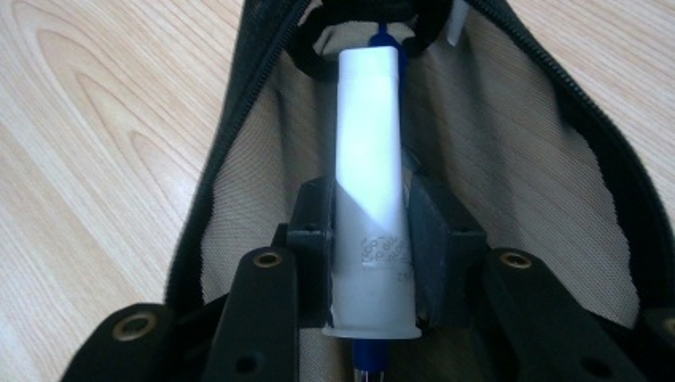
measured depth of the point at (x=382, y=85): 10.3cm
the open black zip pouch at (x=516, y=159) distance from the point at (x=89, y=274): 19.7cm
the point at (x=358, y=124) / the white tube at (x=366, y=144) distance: 0.6cm
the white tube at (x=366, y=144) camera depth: 9.8cm
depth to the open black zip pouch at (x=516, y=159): 14.2cm
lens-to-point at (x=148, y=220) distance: 16.1cm
